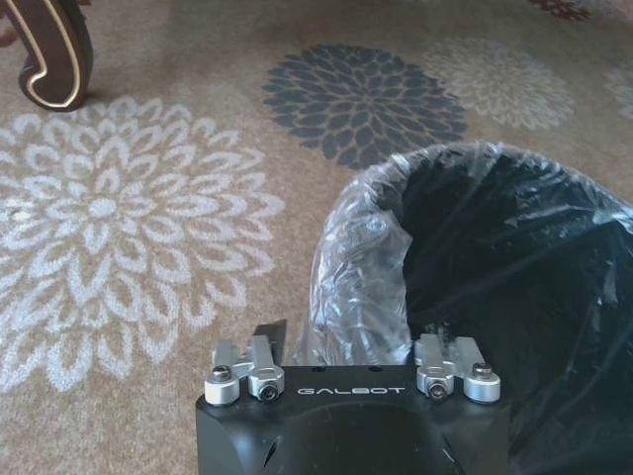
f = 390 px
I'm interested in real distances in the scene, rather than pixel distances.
Point (555, 26) and point (41, 378) are 134 cm apart.
The scene depth at point (248, 239) is 50 cm.
Point (574, 233) sits 26 cm from the camera.
Seen from the camera, point (318, 96) lies at a depth of 69 cm.
From the viewpoint of this photo, point (41, 378) is 37 cm away.
